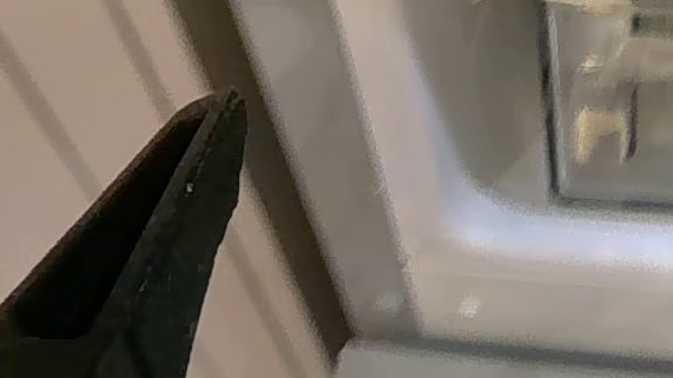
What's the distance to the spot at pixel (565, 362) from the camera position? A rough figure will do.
274mm
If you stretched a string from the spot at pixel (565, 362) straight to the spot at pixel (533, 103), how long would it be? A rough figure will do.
96mm
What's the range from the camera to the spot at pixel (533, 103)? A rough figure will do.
267mm
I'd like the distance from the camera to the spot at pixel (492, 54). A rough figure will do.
243mm
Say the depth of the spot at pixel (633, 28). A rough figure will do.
239mm
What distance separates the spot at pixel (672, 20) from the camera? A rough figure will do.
236mm
